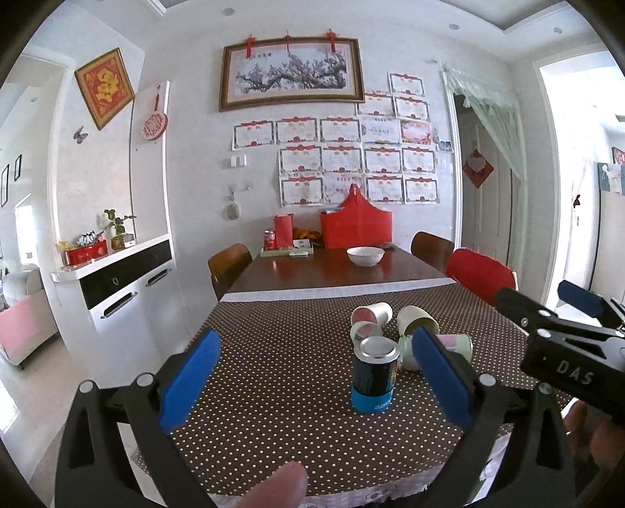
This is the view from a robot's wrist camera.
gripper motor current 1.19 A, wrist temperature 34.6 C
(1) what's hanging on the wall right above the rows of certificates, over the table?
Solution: a framed picture of a tree
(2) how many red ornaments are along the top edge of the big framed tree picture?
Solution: There are three.
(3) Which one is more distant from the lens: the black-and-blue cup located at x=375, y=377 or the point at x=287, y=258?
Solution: The point at x=287, y=258
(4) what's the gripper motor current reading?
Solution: The gripper motor current is 1.19 A.
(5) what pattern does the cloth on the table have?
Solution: It has small white polka dots on dark brown.
